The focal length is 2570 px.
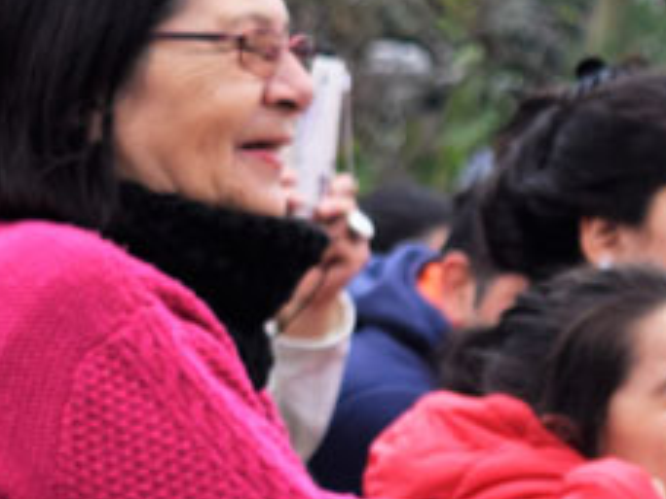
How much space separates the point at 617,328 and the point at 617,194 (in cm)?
79

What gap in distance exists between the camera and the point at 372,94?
1053cm

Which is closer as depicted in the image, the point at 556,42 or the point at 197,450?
the point at 197,450

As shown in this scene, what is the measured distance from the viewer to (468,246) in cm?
491

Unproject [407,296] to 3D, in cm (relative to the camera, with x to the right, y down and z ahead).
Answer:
(15, 9, 511)

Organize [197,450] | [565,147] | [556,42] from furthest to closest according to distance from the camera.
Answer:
[556,42]
[565,147]
[197,450]

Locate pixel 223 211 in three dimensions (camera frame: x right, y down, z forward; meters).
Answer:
(-0.12, -0.04, 2.86)

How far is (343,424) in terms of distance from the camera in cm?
477

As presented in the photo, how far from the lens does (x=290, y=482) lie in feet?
8.43

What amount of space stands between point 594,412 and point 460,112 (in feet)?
17.5

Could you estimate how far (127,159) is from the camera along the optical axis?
289cm

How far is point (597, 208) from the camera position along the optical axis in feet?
14.5

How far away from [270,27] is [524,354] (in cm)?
97

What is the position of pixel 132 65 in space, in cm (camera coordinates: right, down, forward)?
(-22, -21, 289)

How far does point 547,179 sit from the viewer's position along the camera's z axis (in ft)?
14.8

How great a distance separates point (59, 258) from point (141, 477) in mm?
253

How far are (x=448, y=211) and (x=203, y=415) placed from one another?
4.84m

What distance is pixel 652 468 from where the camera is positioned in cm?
355

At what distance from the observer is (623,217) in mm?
4388

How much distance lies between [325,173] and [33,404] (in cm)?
188

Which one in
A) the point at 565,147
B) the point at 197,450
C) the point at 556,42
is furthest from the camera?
the point at 556,42

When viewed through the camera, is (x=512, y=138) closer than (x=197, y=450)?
No
